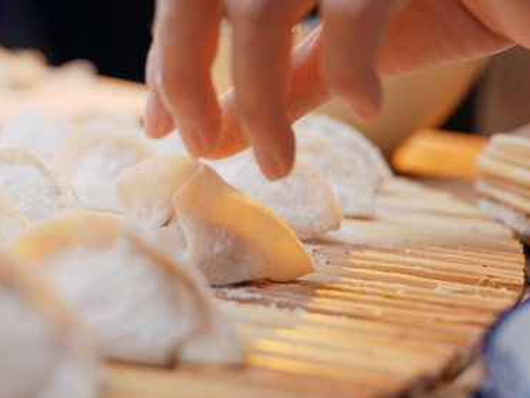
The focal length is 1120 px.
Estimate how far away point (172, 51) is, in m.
0.344
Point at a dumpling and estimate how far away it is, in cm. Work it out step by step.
Position in the image: (130, 290)
Edges: (35, 227), (236, 362)
Size in pixels = sqrt((236 - 35)**2 + (362 - 227)**2) = 242 px
Physical size ~ 6.8 cm
Depth = focal length * physical size / size in pixels = 1120 * 6.8 / 242 = 31.5 cm
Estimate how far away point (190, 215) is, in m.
0.385
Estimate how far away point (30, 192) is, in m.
0.428
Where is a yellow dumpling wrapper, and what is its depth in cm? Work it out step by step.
Position in the image: (210, 221)
Edges: (124, 172), (307, 273)
Size in pixels = sqrt((307 - 124)**2 + (273 - 172)**2) = 209 px
Physical size ~ 7.3 cm
Depth = focal length * physical size / size in pixels = 1120 * 7.3 / 209 = 39.1 cm
